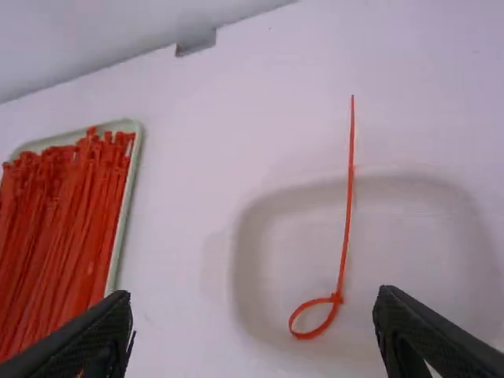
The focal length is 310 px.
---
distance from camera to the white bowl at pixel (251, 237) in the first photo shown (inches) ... 10.8
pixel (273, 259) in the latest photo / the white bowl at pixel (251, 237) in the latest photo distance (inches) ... 1.2
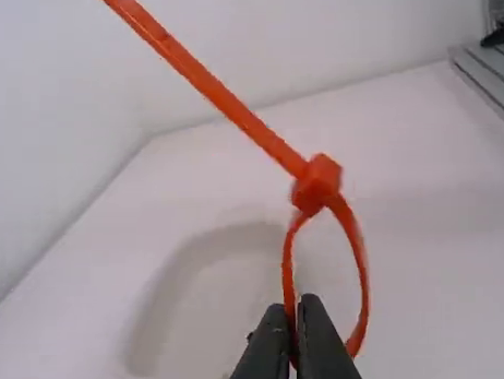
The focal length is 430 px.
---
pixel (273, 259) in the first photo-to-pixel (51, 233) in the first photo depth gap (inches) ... 4.5
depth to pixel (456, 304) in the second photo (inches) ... 12.5
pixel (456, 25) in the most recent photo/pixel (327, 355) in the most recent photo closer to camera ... pixel (327, 355) in the most recent photo
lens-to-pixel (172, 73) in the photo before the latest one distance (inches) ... 17.0
